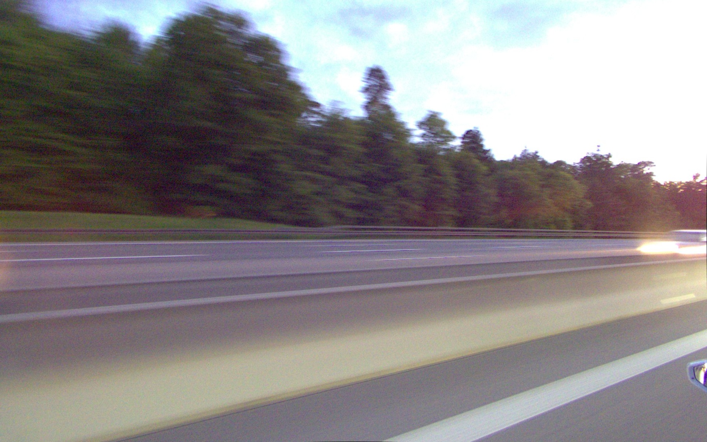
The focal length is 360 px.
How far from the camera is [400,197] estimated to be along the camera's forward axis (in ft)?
150

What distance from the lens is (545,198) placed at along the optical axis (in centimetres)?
6070

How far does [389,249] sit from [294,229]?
14.8 meters

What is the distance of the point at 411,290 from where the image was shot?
393cm

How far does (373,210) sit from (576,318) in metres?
38.6

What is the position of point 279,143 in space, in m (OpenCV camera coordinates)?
(-7.70, -7.80, 36.56)

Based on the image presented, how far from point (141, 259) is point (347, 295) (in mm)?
11703

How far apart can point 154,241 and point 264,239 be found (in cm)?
690

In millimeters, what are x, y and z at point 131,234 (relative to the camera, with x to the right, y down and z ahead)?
(-14873, 670, 23960)

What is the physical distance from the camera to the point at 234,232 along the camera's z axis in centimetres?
2498

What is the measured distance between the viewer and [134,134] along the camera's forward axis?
117 feet

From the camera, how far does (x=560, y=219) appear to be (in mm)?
71274

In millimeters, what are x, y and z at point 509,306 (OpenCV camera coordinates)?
(1973, 1027, 4684)

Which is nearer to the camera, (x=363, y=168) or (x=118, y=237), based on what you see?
(x=118, y=237)

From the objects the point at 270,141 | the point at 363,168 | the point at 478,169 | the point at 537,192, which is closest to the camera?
the point at 270,141

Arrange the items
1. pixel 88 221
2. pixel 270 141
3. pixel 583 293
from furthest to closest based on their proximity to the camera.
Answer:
1. pixel 270 141
2. pixel 88 221
3. pixel 583 293

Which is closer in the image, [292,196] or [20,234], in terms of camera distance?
[20,234]

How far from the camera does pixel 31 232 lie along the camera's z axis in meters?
19.6

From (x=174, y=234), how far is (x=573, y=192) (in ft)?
240

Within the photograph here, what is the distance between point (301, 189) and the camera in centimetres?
3433

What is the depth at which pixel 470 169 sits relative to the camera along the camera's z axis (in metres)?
53.9

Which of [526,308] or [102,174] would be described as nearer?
[526,308]

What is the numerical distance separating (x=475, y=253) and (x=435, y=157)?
3561 cm
